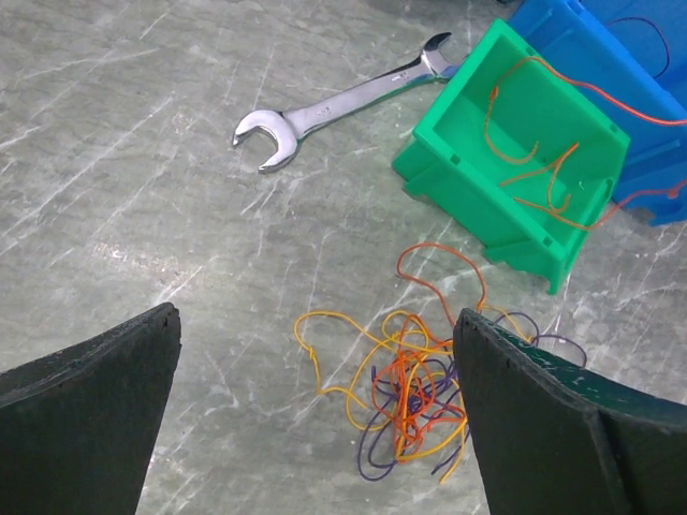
the spot at column 462, row 32 camera range ... 17 inches.
the spot at column 653, row 277 depth (from camera) ... 18 inches.
the spot at column 426, row 347 distance from the spot at column 70, row 185 ... 12 inches.
depth at the spot at column 17, row 319 ... 12 inches.
nearest to cam (the spot at column 70, row 185|the spot at column 601, row 308) ... The spot at column 70, row 185.
the spot at column 369, row 379 distance from lens ... 14 inches.
camera depth of the spot at column 426, row 347 ... 15 inches.
true distance the spot at column 462, row 32 to the spot at column 601, row 308 ... 11 inches.
